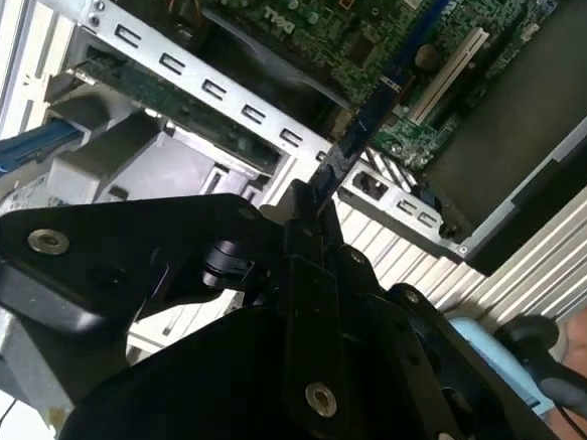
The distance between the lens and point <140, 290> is 74 millimetres.
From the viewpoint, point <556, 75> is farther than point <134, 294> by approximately 207 millimetres.
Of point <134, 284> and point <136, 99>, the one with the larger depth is point <136, 99>.
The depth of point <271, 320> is 84 millimetres.
